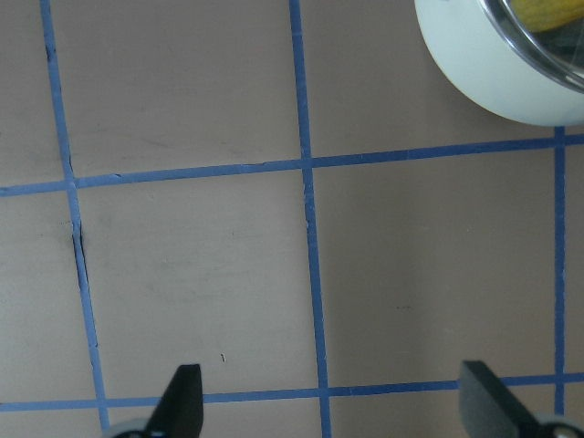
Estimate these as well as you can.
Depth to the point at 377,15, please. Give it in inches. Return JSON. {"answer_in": 15.4}
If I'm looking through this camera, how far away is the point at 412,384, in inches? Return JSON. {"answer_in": 17.1}
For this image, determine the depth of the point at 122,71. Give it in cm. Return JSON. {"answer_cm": 40.9}
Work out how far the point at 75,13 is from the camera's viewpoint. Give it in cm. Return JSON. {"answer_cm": 40.5}
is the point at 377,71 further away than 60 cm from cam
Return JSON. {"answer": false}
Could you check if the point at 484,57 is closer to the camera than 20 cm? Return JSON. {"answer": false}
